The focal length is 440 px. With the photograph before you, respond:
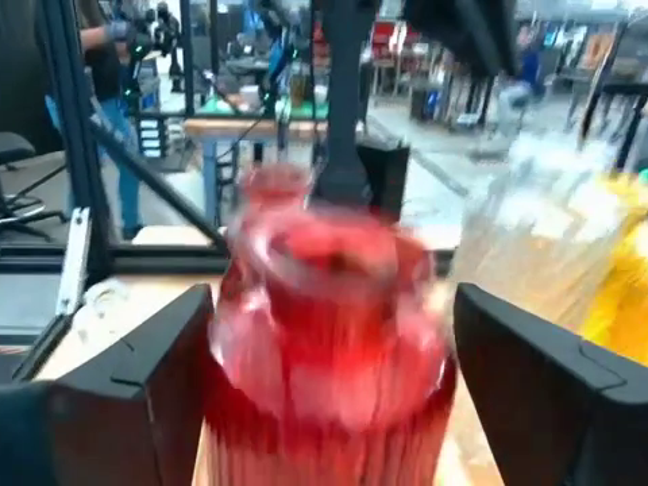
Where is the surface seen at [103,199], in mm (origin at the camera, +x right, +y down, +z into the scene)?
(-322, -64, 614)

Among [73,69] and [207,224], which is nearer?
[73,69]

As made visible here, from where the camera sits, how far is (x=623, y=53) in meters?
3.163

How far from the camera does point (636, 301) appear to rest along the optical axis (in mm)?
223

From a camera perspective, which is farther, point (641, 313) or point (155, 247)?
point (155, 247)

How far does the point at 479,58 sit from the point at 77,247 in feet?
1.774

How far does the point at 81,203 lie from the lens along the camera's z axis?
59.6cm

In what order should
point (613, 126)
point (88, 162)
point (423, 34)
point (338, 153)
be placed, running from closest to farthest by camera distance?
1. point (423, 34)
2. point (338, 153)
3. point (88, 162)
4. point (613, 126)

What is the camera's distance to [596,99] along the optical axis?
3.400 m

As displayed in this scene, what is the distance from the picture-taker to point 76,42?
0.515m

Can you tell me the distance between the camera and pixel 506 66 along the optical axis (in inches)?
13.38

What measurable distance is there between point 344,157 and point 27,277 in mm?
526

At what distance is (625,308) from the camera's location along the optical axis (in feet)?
0.756

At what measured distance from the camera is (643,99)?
321.2cm

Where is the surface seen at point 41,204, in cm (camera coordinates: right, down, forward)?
(-193.7, -26.3, 284.3)

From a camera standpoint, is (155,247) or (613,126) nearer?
(155,247)

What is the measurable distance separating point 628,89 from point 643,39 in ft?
1.047

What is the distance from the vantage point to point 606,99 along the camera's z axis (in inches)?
132.32

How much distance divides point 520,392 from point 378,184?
281.5 centimetres

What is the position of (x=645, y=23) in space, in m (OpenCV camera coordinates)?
(2.149, -1.469, 3.064)

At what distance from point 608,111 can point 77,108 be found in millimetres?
3801

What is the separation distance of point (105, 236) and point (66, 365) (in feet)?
0.725

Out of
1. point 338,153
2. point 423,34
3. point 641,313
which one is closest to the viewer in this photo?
point 641,313
